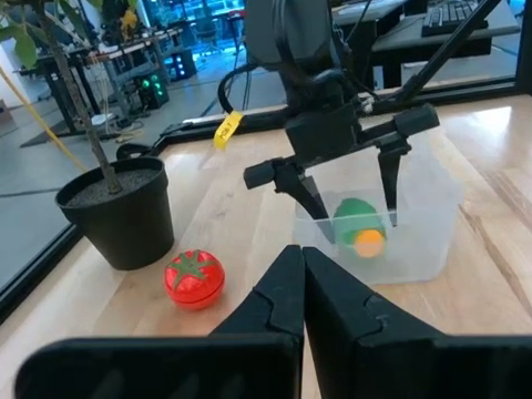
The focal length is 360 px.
1. If a crop mistakenly cut the part of the dark pot @ column 125, row 225 out of the photo, which half was removed, right or left? Format: JSON
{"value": "left"}
2. In a left-to-right scan of the image, is the dark pot @ column 125, row 225 met after or before the midpoint? Format: JSON
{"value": "before"}
3. Which direction, left or right as seen in the image, should the red tomato @ column 194, row 275 be nudged to get it closer to the potted plant? Format: JSON
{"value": "left"}
4. If the potted plant drifted to the right in the image and the red tomato @ column 194, row 275 didn't move, would the two get closer horizontally? Format: JSON
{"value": "yes"}
